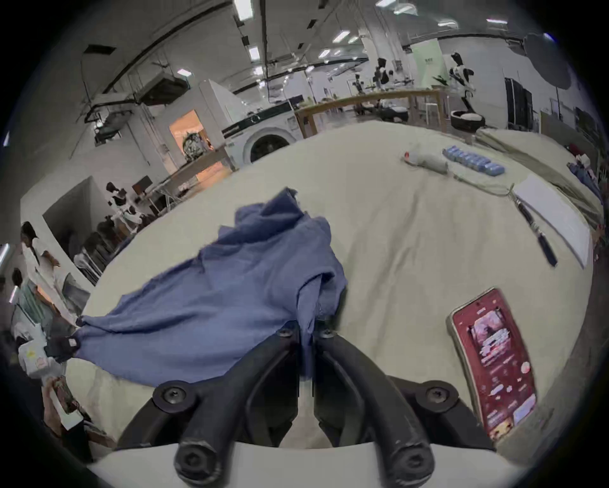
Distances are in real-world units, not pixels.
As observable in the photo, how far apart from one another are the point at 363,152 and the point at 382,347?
20.30 inches

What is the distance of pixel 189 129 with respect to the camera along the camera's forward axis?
448.2cm

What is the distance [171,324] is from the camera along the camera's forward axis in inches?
7.30

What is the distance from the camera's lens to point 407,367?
0.116 meters

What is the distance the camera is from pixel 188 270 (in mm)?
324

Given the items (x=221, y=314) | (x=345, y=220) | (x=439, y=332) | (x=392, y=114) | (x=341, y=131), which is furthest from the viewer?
(x=392, y=114)

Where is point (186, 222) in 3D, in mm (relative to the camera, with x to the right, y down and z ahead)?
(-440, -80, 580)

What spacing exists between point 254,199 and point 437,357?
491 millimetres

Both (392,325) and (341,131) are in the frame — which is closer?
(392,325)

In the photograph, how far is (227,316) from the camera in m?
0.173

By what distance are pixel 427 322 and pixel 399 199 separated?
0.671ft

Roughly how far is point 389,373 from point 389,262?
122mm

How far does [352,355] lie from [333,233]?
20.0 centimetres

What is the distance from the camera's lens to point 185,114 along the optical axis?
4088 millimetres

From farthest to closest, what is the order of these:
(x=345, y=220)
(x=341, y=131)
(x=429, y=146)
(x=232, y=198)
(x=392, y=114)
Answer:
1. (x=392, y=114)
2. (x=341, y=131)
3. (x=232, y=198)
4. (x=429, y=146)
5. (x=345, y=220)

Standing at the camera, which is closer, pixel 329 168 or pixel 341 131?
pixel 329 168

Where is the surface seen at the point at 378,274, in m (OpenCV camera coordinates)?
(0.084, 0.034, 0.191)

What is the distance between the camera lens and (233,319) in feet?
0.557

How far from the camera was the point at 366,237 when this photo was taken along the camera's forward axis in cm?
23.8

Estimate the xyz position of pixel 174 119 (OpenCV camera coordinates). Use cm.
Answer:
(-439.6, -419.9, 407.5)

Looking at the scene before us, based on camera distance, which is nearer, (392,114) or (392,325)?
(392,325)

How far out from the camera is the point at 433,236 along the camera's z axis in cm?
19.6

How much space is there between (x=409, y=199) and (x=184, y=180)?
179.7 centimetres
